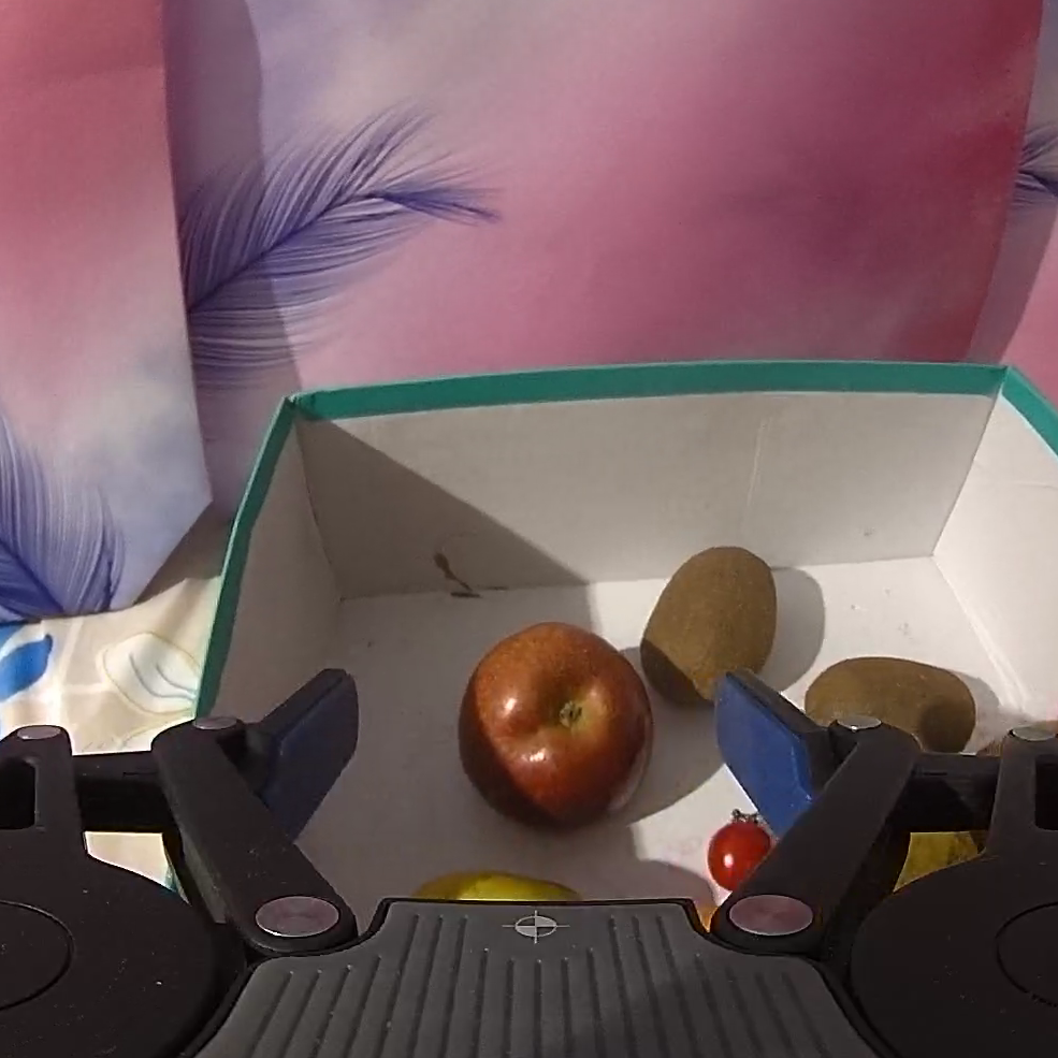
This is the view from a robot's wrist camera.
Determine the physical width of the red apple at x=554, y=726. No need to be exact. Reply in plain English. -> Probably around 6 centimetres.
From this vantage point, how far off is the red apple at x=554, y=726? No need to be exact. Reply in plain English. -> I'd say 24 centimetres.
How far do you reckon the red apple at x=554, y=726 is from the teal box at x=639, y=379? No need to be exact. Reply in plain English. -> The distance is about 12 centimetres.
